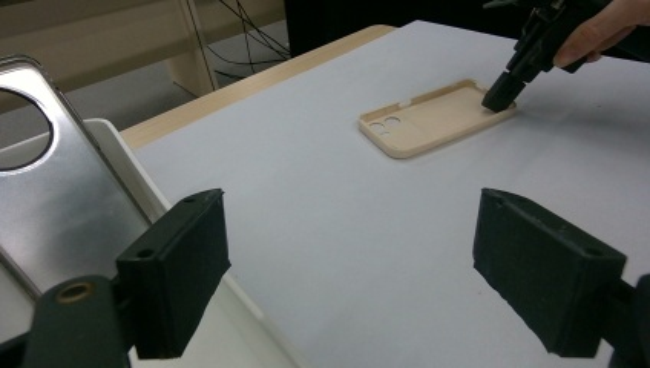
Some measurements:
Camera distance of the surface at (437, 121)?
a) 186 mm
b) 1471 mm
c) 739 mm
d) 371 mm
d
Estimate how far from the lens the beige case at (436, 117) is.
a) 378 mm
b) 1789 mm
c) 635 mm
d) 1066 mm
a
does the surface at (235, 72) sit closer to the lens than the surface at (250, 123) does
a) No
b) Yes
a
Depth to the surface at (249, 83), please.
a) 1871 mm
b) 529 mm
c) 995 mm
b
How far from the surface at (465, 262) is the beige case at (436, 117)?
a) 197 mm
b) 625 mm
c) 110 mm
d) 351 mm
a
